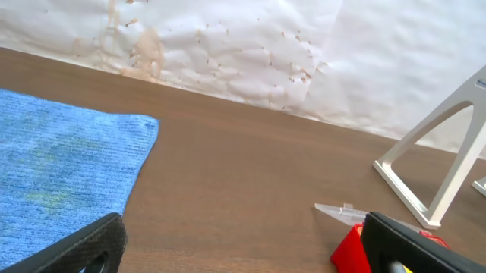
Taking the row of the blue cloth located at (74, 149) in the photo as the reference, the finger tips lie below it.
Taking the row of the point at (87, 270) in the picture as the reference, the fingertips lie above it.
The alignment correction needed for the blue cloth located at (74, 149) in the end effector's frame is 23 centimetres left and 8 centimetres down.
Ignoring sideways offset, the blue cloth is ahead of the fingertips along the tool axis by 20 centimetres.
